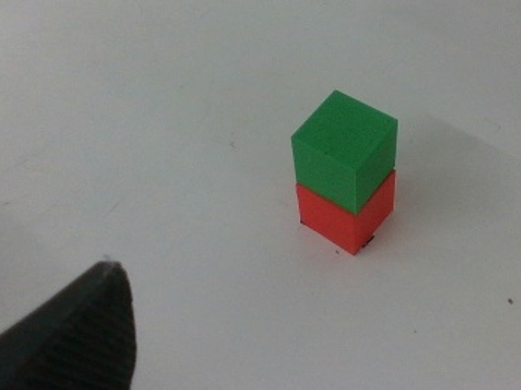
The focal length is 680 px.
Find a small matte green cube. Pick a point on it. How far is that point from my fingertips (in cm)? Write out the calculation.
Where the fingertips would meet: pixel (340, 314), depth ≈ 11.9 cm
Small matte green cube: pixel (343, 141), depth ≈ 42.6 cm
Ahead = object depth − fingertip depth = 42.6 − 11.9 = 30.7 cm
Right of the fingertips ≈ 1.9 cm
Down from the fingertips ≈ -2.6 cm
Total distance = √(ahead² + right² + down²) = √(30.7² + 1.9² + (-2.6)²) = 30.9 cm
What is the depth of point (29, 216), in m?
0.530
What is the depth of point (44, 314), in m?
0.095
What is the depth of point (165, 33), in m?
0.637
